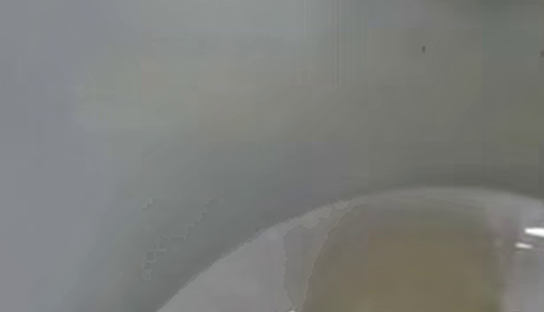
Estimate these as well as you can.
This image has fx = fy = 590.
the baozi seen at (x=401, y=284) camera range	0.226 metres
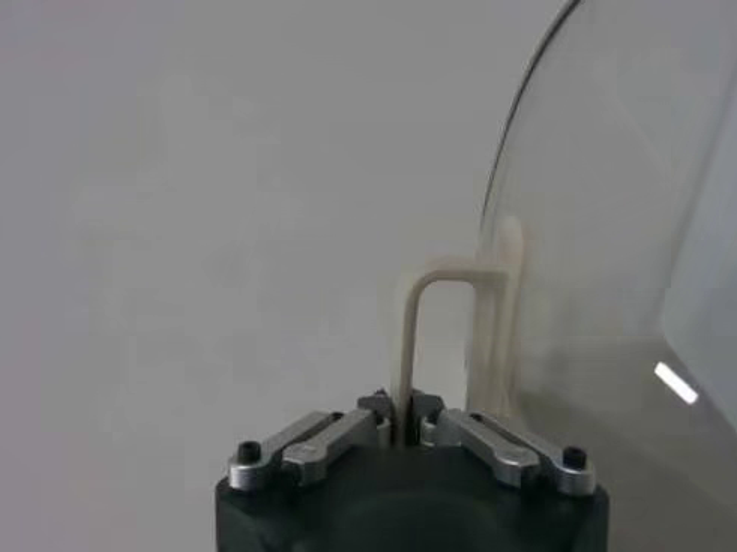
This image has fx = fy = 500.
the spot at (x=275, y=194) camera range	0.581 metres
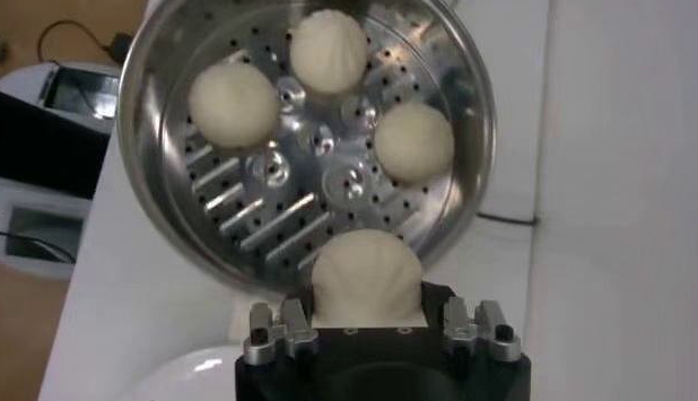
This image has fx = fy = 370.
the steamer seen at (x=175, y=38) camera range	0.323 metres
